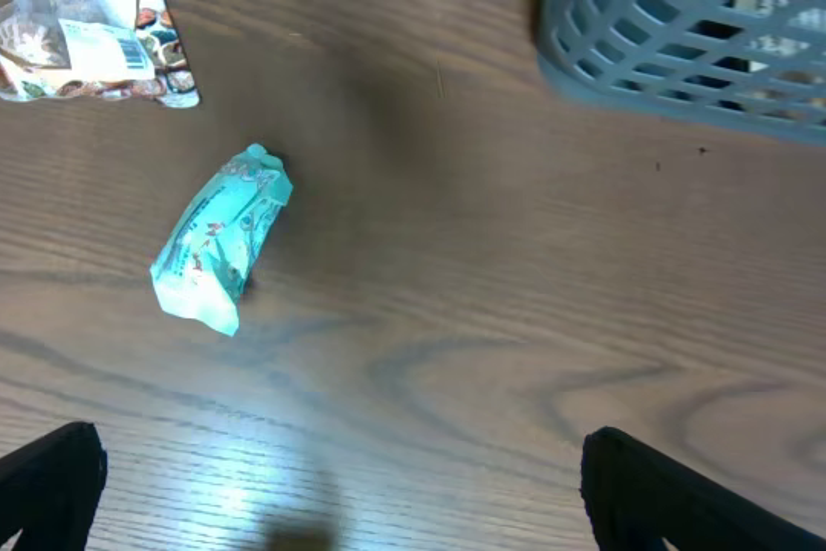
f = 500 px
Give the lateral move that would center the gripper on the teal packet. (in inches)
3 left

Along the gripper's pointing direction, how far is the fingertip plane from the teal packet (inches)? Just the number.
7

